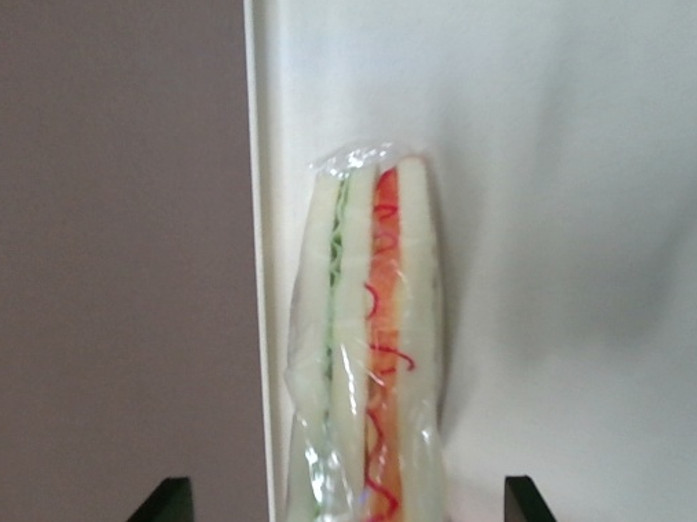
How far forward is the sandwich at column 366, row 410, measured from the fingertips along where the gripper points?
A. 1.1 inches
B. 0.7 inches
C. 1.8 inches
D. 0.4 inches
A. 1.1 inches
